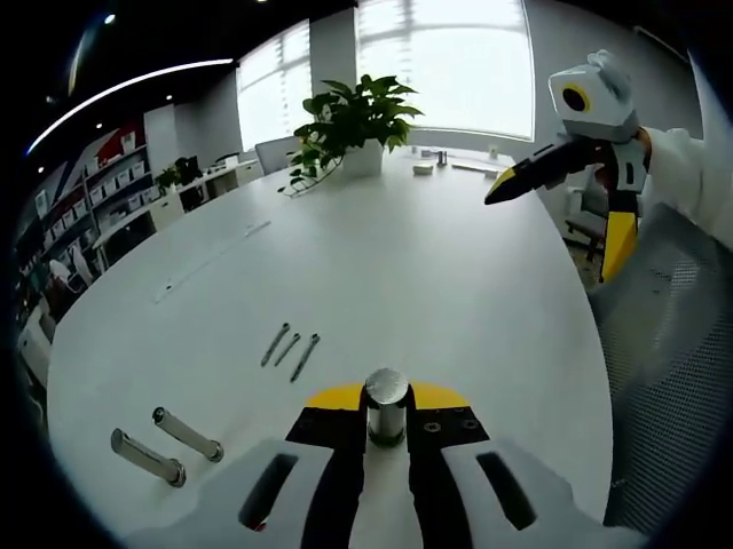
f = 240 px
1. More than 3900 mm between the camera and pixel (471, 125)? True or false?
False.
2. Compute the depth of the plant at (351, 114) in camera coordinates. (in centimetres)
62.9 cm.
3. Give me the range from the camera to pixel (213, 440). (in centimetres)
12.1 cm.
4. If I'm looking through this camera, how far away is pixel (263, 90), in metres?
2.478 m.
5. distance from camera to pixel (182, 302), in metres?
0.260 m.
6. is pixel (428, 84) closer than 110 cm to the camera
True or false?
False.
